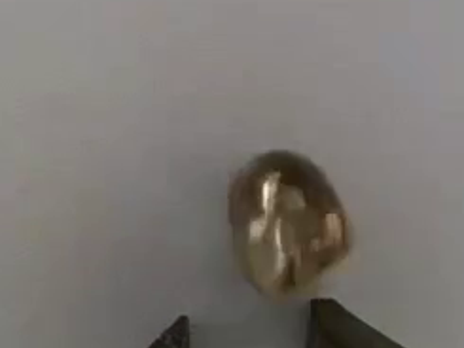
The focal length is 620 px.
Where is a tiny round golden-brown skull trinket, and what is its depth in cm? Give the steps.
Location: (288, 224)
Edge pixels: (253, 160), (314, 282)
Size in pixels = sqrt((314 - 253)^2 + (282 - 160)^2) = 136 px
Actual size: about 2.2 cm
Depth = focal length * actual size / size in pixels = 620 * 2.2 / 136 = 10.0 cm
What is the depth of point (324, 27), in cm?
10.2
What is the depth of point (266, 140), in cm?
10.3
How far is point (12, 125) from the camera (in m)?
0.101
